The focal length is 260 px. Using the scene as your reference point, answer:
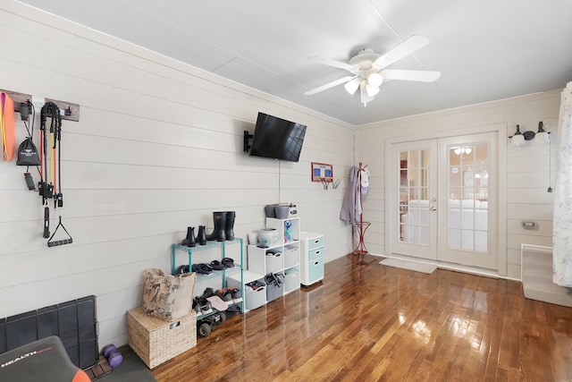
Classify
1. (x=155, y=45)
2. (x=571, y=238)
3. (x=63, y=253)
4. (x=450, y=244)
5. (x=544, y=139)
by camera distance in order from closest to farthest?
1. (x=63, y=253)
2. (x=155, y=45)
3. (x=571, y=238)
4. (x=544, y=139)
5. (x=450, y=244)

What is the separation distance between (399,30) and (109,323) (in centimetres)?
328

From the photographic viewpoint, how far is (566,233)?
8.95ft

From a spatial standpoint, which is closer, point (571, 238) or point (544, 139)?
point (571, 238)

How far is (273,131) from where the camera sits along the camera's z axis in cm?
321

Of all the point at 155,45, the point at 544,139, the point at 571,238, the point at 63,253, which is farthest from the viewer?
the point at 544,139

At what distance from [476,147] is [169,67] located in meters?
4.34

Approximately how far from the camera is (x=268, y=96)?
3445mm

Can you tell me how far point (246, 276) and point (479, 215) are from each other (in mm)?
3624

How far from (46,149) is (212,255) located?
1658mm

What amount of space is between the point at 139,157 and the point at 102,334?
1452 millimetres

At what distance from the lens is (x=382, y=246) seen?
489 cm

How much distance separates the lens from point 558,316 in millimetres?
2658

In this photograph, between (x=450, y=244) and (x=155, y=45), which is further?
(x=450, y=244)

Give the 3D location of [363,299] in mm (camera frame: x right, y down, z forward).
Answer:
(912, 1275, 3074)

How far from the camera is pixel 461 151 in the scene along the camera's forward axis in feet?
13.5

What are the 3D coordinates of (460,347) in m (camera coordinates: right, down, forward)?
(1.44, 1.29, 2.14)

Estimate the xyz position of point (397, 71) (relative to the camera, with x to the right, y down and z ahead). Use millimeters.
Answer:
(943, -1015, 2209)

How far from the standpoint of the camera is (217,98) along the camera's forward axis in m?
2.87

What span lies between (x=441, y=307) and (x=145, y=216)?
3.17 meters

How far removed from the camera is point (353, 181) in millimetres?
4828

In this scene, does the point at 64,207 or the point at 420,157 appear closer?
the point at 64,207

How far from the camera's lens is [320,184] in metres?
4.38
